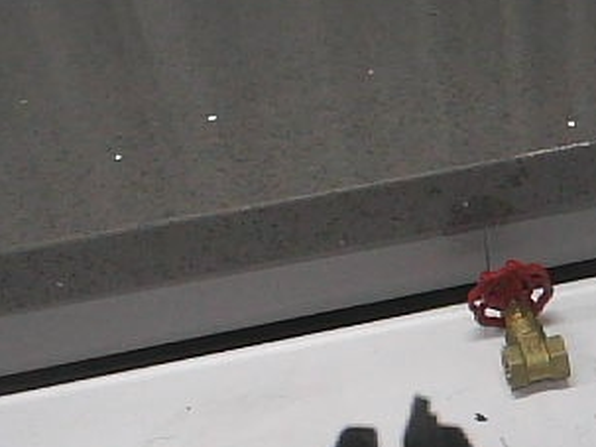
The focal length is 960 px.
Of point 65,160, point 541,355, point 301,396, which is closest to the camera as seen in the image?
point 541,355

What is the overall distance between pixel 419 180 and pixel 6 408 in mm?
285

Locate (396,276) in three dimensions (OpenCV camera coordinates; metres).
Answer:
(0.062, 0.033, 0.602)

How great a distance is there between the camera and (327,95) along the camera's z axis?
70.7cm

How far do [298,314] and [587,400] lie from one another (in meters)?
0.195

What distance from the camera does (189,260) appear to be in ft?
1.923

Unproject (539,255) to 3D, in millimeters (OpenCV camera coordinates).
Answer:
(153, 20, 599)

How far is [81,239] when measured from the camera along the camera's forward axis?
1.894 feet

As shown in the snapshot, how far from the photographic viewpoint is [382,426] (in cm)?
51.9

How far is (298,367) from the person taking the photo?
582 mm

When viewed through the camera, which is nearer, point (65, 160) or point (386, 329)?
point (386, 329)

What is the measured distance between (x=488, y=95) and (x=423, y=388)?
22.0 centimetres

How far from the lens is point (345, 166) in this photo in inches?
23.41

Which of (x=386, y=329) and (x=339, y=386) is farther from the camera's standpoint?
(x=386, y=329)

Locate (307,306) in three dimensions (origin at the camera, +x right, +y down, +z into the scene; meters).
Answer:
(0.006, 0.052, 0.611)

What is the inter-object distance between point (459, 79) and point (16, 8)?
59.4 centimetres

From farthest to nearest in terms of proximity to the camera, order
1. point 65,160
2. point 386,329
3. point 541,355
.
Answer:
point 65,160 → point 386,329 → point 541,355

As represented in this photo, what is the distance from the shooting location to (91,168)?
2.178ft

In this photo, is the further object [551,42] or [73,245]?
[551,42]

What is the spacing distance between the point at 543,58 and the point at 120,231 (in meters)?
0.329

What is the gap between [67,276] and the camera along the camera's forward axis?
0.588 meters

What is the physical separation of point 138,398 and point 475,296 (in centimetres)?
20.9

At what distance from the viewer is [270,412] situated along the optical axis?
0.550 meters
